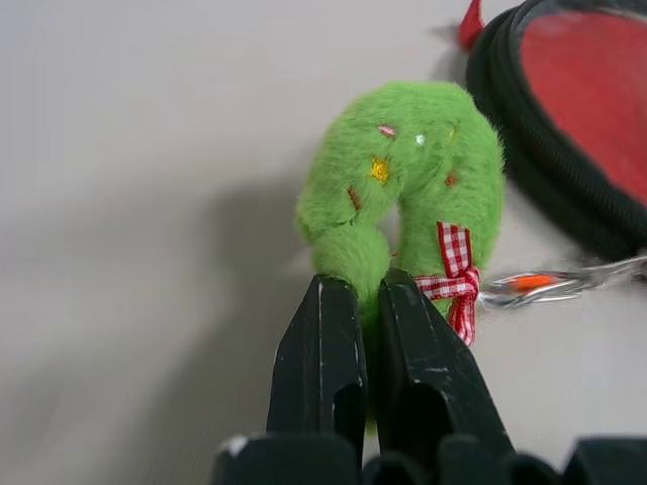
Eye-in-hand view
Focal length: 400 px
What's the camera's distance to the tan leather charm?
There isn't a tan leather charm in this view.
